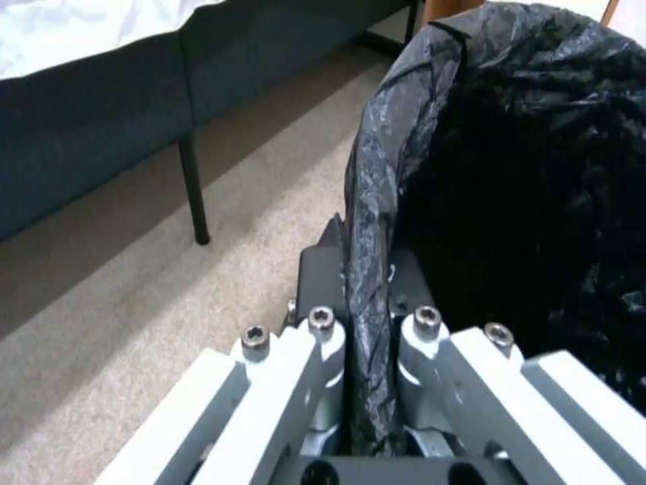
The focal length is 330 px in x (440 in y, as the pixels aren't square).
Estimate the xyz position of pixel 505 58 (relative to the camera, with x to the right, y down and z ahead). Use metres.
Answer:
(0.079, -0.059, 0.141)

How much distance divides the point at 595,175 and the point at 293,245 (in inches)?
21.32

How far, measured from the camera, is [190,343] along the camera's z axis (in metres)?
0.52

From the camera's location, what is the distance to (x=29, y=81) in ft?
1.06

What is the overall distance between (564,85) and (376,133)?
0.323 feet

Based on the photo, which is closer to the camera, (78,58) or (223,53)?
(78,58)

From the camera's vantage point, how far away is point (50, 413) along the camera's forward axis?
44.7 centimetres

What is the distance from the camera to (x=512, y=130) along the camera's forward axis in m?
0.16

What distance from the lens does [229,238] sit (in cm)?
66.6

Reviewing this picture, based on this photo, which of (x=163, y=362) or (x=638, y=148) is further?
(x=163, y=362)

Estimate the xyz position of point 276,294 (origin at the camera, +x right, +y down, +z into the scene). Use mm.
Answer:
(-80, 70, 590)

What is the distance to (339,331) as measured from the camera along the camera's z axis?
94 millimetres

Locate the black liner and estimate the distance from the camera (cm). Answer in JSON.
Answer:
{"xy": [511, 174], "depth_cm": 17.3}

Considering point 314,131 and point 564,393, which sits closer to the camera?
point 564,393

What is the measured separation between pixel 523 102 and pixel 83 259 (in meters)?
0.71

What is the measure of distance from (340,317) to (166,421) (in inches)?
1.96

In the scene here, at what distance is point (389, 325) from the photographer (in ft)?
0.31

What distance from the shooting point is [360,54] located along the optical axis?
4.294ft
